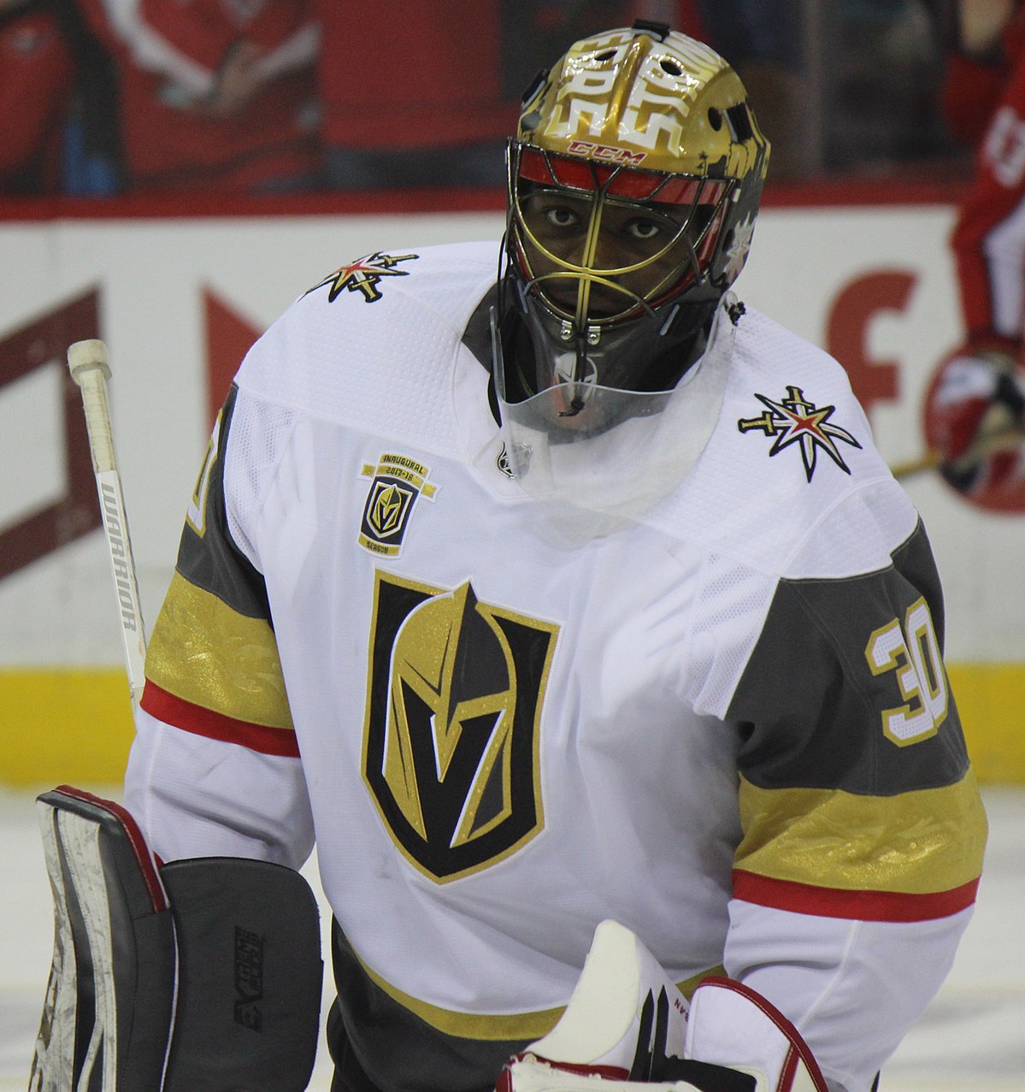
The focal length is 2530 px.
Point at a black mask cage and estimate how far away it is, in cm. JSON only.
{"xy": [605, 272], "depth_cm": 215.0}
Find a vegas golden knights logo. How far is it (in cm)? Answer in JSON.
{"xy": [453, 724], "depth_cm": 218.7}
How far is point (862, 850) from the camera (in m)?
2.071
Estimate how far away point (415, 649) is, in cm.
219.4
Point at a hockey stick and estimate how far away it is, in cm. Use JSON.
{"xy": [110, 500], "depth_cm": 248.3}
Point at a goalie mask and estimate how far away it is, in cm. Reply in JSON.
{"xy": [619, 249], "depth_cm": 217.3}
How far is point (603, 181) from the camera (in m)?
2.145
